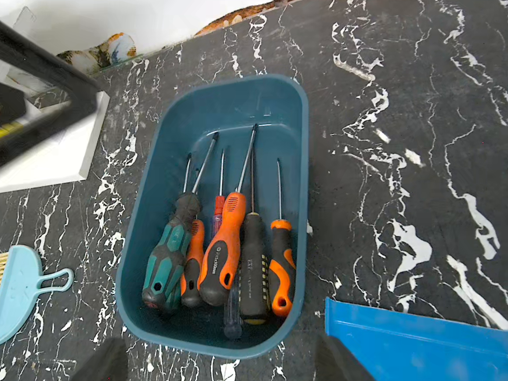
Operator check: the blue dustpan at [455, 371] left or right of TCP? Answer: right
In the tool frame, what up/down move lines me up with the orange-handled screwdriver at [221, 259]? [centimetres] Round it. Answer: down: 8 cm
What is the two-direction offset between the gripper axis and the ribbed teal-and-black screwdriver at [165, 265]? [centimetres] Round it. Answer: left: 5 cm, down: 10 cm
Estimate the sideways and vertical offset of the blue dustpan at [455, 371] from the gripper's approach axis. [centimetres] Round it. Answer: right: 16 cm, down: 11 cm
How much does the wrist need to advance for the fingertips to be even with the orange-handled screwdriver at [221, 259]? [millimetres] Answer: ~143 mm
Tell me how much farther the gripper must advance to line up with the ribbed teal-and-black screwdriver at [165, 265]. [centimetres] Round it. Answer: ~15 cm
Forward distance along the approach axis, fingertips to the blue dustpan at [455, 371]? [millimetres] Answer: ~69 mm
